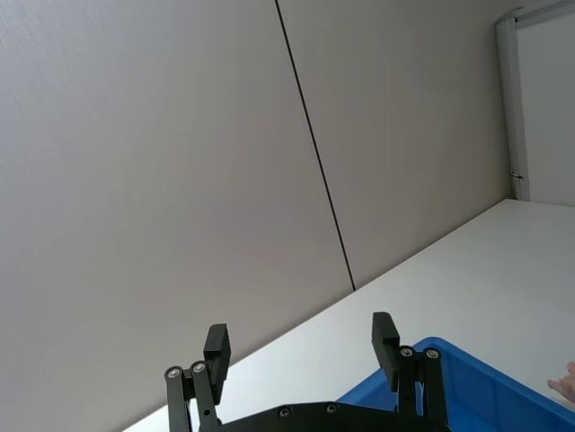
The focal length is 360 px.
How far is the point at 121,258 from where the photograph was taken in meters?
0.43

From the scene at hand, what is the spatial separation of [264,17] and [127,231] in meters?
0.33

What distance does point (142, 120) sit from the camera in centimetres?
42.1

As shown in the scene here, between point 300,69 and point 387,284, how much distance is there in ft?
1.22

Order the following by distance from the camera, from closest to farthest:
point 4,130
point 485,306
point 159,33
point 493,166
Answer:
point 4,130, point 159,33, point 485,306, point 493,166

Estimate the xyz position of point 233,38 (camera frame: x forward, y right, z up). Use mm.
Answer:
(459, -73, 224)

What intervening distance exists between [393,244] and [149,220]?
417mm

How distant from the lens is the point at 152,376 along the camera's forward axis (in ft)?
1.52

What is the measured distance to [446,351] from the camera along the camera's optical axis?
33.9cm

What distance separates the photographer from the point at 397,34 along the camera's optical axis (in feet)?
1.88

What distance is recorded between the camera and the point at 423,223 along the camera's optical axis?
2.193 feet

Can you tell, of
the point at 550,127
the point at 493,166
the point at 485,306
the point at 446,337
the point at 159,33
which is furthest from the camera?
the point at 493,166

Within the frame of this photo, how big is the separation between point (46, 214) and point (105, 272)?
0.09 metres

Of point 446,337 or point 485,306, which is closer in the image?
point 446,337

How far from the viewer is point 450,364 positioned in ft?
1.12

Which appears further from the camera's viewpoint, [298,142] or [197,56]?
[298,142]

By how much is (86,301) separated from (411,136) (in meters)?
0.55

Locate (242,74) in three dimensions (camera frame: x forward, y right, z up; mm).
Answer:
(470, -62, 181)

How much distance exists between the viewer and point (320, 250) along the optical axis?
0.57 m

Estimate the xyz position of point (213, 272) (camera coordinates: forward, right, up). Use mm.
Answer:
(487, -104, -85)

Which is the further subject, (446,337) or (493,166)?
(493,166)

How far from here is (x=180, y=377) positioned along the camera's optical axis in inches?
5.86

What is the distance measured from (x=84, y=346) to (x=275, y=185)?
31.5 centimetres
